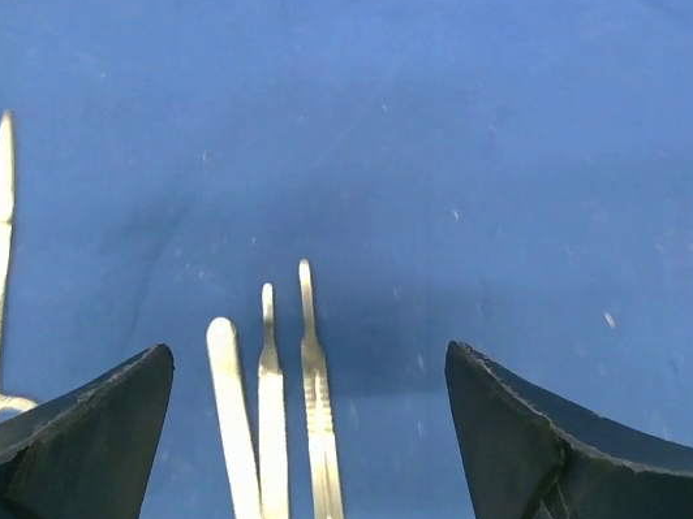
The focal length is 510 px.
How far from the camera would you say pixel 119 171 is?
7.79 inches

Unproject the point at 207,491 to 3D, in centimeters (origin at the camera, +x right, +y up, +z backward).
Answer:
(-5.5, -9.2, -19.9)

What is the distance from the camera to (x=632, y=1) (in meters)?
0.20

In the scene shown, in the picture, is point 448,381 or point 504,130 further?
point 504,130

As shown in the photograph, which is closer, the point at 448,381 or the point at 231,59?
the point at 448,381

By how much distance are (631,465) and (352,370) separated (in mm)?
139

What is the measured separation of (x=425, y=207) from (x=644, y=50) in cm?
10.3

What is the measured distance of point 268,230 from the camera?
19.7cm

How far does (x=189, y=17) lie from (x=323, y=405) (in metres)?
0.16

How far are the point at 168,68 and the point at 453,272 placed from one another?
0.14 metres

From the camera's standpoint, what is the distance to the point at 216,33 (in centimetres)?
19.6

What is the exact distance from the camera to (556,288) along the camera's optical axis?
0.20 meters

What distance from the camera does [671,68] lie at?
0.20 m

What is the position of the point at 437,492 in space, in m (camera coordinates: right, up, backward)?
(0.036, -0.092, -0.198)

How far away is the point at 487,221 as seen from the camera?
19.7 centimetres

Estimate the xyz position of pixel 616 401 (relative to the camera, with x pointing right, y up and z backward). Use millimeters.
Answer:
(106, -55, -197)

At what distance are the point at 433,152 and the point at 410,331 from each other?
0.07 metres

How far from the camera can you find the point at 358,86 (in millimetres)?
197

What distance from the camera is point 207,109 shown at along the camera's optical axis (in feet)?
0.65

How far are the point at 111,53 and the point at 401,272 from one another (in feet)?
0.47

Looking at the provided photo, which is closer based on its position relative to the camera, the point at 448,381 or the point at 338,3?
the point at 448,381
